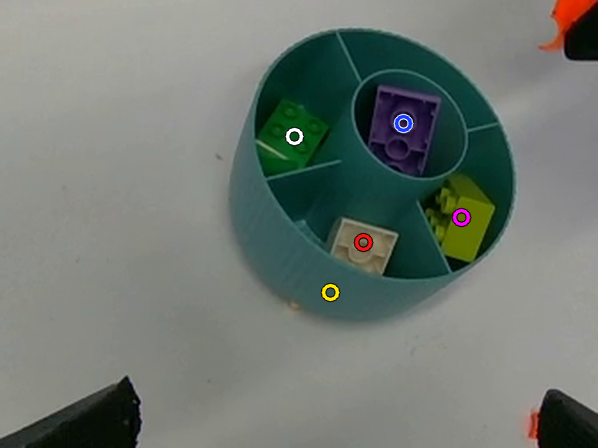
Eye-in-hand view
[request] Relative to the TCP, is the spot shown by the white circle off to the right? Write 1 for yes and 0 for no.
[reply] 0
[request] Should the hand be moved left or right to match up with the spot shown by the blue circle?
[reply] Right
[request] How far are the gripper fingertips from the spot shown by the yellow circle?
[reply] About 21.7 cm
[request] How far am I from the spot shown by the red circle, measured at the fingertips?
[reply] About 22.2 cm
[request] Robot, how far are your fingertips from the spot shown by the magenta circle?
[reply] About 21.5 cm
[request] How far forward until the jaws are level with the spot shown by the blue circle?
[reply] About 21.9 cm
